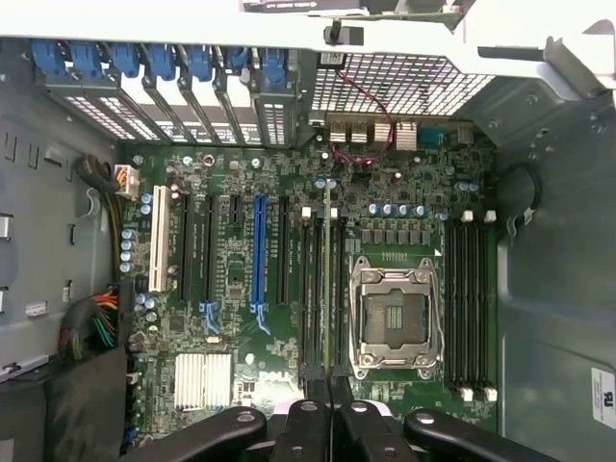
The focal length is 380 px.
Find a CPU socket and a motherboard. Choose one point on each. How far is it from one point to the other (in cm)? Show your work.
CPU socket: at (395, 321), depth ≈ 32.0 cm
Motherboard: at (272, 262), depth ≈ 32.1 cm
Difference across the image ≈ 11.5 cm
Depth difference = 32.1 - 32.0 = 0.1 cm
Distance = sqrt(difference across the image^2 + depth difference^2) = sqrt(11.5^2 + 0.1^2) = 11.5 cm
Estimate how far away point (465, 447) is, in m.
0.08
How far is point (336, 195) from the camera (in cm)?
32.7
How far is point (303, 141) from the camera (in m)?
0.33
